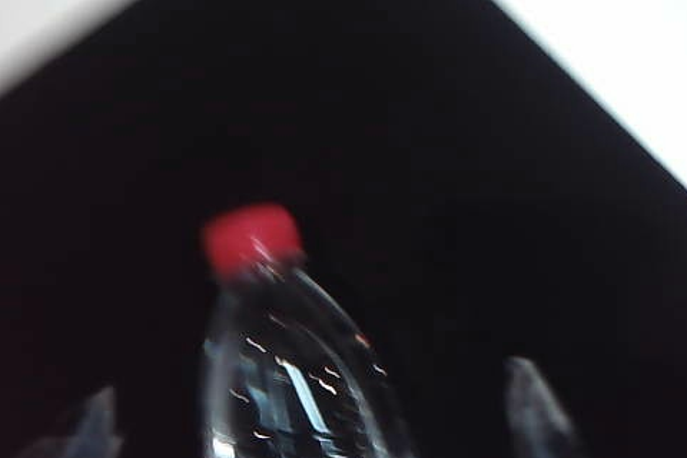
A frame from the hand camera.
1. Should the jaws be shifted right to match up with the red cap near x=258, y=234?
No.
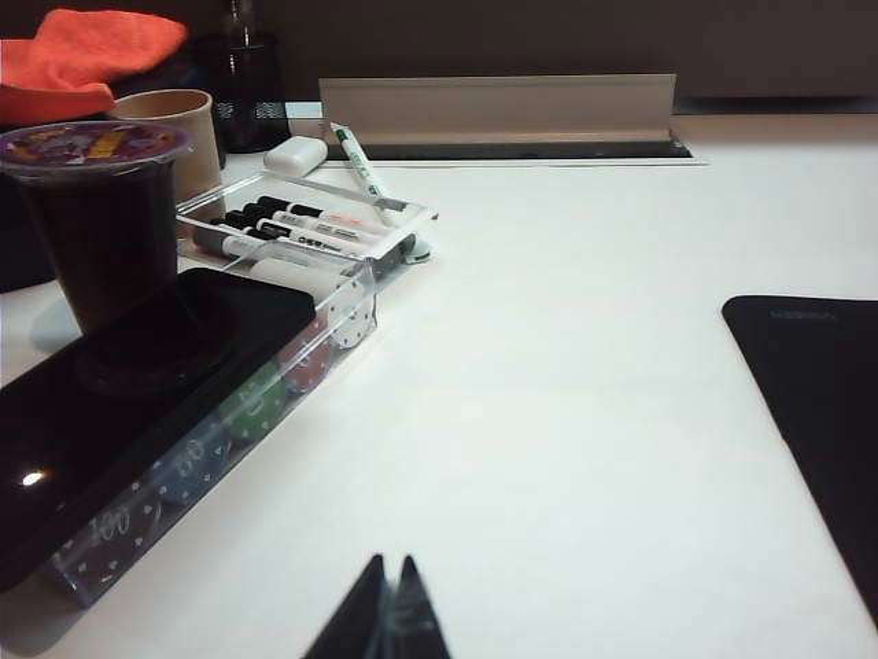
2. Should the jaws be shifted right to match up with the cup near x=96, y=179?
No.
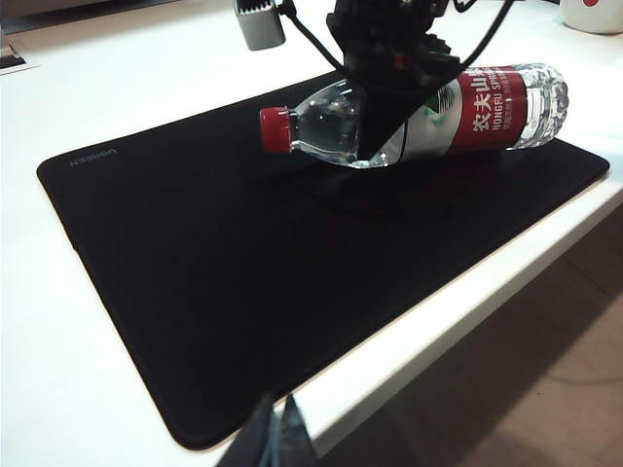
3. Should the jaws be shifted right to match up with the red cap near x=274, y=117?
No.
